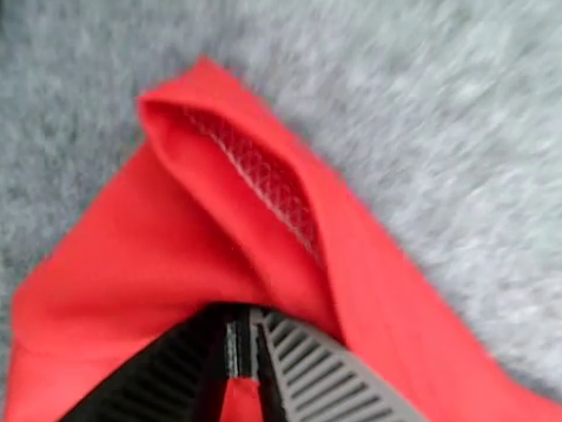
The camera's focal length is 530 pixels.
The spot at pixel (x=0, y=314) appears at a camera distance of 13 centimeters.
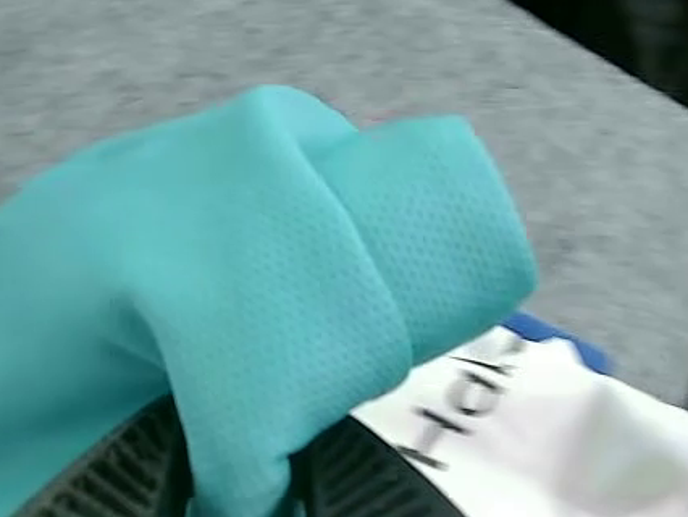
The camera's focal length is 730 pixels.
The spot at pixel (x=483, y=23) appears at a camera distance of 41 centimeters.
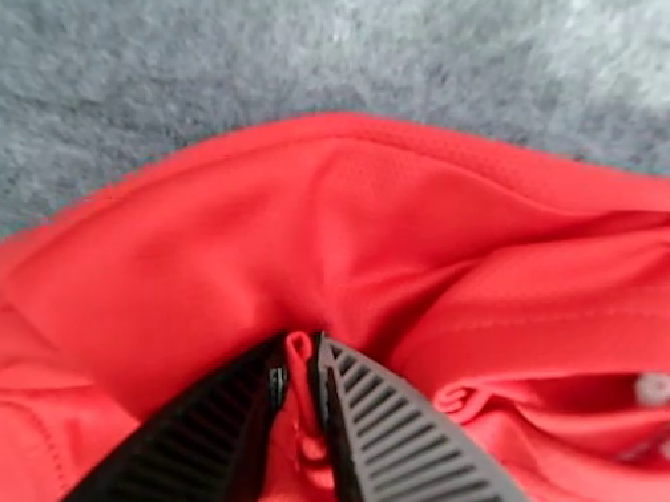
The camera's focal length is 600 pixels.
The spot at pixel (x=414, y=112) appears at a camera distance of 11 centimeters.
